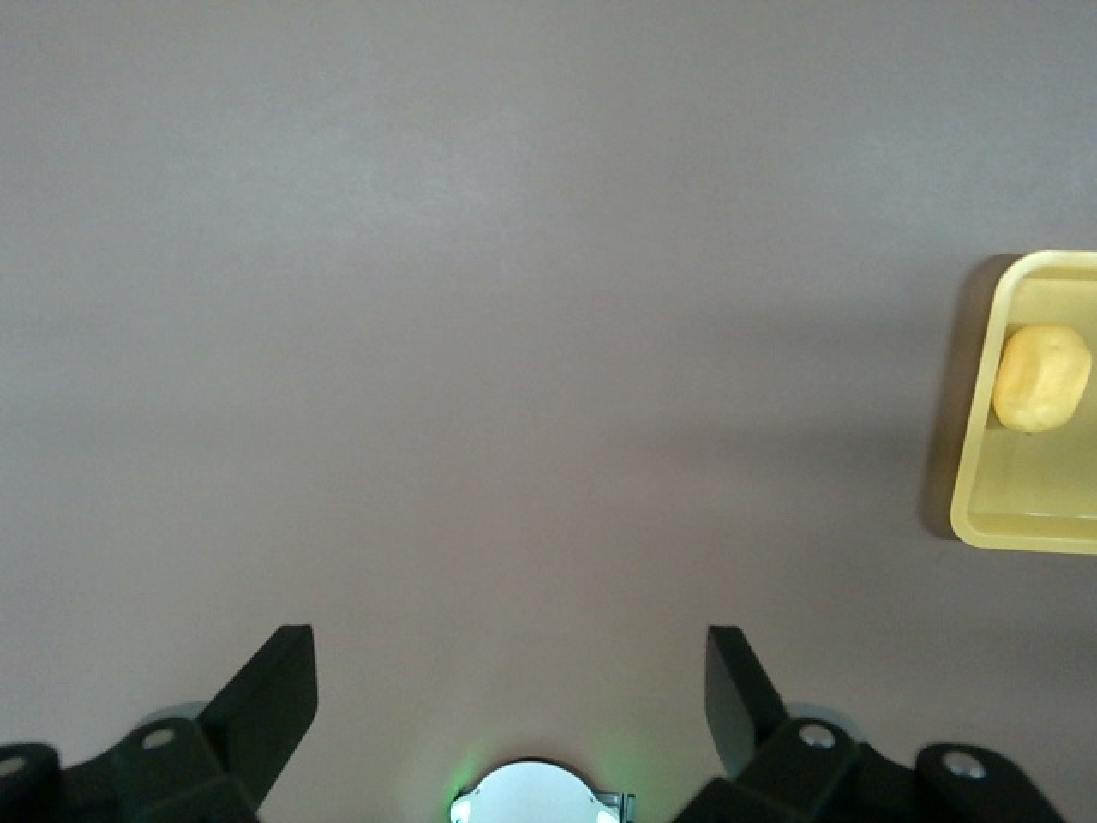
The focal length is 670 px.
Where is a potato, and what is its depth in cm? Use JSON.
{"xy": [1039, 376], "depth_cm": 54.1}
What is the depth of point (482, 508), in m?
0.646
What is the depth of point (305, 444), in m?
0.645
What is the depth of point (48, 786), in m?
0.100
